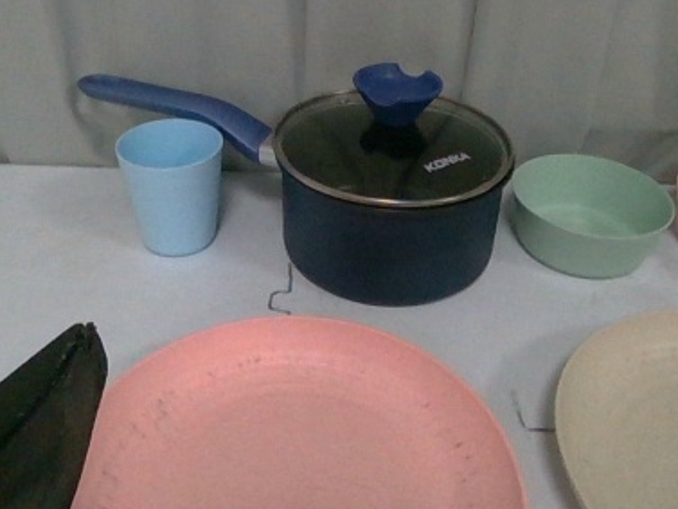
Approach-axis distance from fingertips to the cream-beige plate at (614, 470), please.
(1) 17.2 centimeters (2) 27.7 centimeters (3) 10.7 centimeters
=> (1)
To point directly at the cream-beige plate at (614, 470), which way does the arm need to shift in the wrist camera view, upward or downward?
(1) up (2) down
=> (2)
How big is the sideways gap from the hand to the cream-beige plate at (614, 470), and which way?
(1) left 14.9 centimeters (2) right 14.9 centimeters
=> (2)
